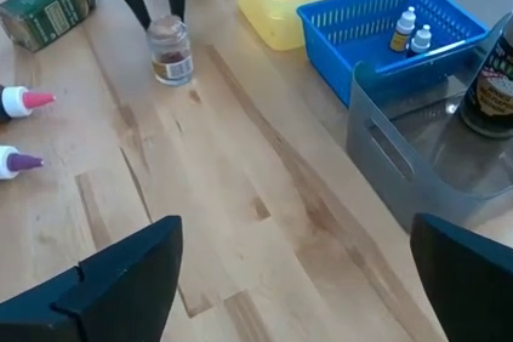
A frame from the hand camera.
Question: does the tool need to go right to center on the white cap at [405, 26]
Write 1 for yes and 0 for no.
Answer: 1

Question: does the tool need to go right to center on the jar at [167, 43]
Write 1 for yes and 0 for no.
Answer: 0

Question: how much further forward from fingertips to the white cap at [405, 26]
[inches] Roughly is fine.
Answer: 13 inches

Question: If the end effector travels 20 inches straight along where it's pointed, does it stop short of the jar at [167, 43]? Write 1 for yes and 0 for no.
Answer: 0

